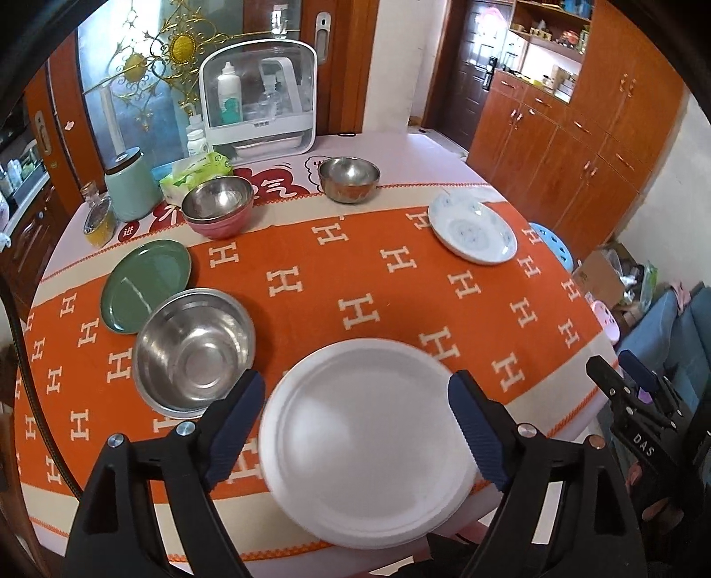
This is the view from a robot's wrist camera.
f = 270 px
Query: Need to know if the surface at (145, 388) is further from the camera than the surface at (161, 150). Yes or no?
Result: No.
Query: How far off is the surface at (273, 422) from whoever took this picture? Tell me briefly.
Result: Relative to the camera, the surface at (273, 422) sits at a depth of 24.3 cm.
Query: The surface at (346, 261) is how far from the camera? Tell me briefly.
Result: Seen from the camera, the surface at (346, 261) lies at a depth of 39.8 cm.
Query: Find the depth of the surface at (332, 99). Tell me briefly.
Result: Seen from the camera, the surface at (332, 99) lies at a depth of 60.2 cm.
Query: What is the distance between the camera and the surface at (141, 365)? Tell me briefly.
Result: Measured from the camera, the surface at (141, 365) is 23.2 cm away.
